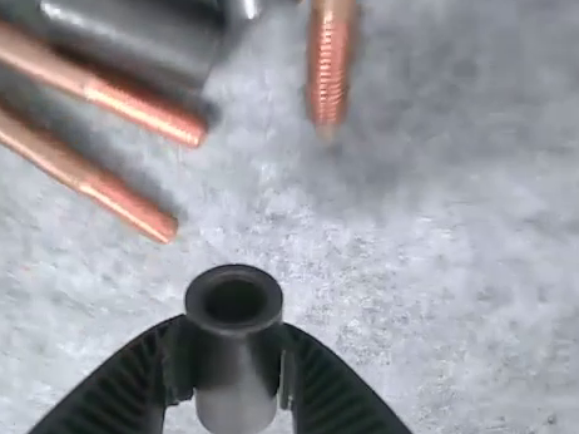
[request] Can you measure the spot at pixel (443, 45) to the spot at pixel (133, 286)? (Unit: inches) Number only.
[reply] 4.5
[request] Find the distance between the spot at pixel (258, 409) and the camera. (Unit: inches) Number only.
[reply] 4.8
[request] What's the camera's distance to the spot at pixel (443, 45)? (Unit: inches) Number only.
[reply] 5.2
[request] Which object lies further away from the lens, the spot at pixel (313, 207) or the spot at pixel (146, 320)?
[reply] spot at pixel (146, 320)
